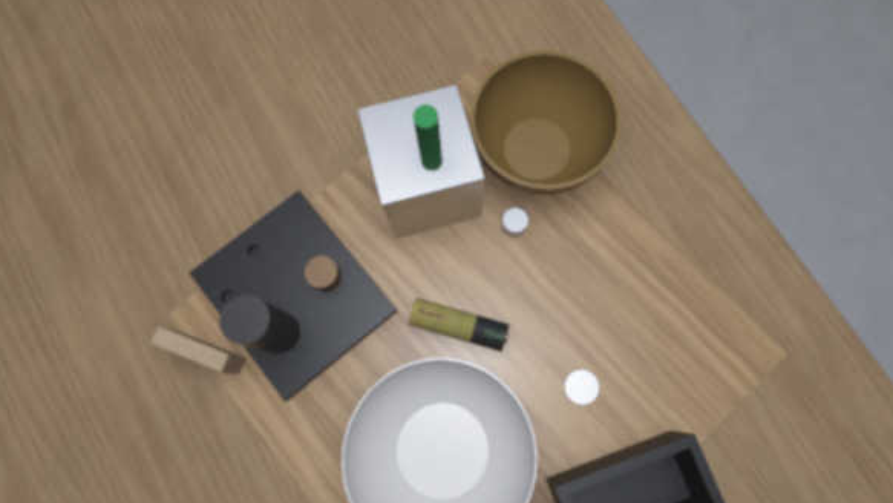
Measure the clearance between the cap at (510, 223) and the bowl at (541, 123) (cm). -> Approximately 1.3 centimetres
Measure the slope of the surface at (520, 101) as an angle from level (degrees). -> Approximately 53°
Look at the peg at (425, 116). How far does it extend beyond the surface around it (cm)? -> Approximately 6.1 centimetres
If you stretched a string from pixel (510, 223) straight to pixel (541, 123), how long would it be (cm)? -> Approximately 9.3 centimetres
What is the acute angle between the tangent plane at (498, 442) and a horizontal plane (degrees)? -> Approximately 50°
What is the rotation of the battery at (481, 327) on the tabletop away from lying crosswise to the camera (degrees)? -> Approximately 17°
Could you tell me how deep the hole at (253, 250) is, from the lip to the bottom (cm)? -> Approximately 0.7 centimetres
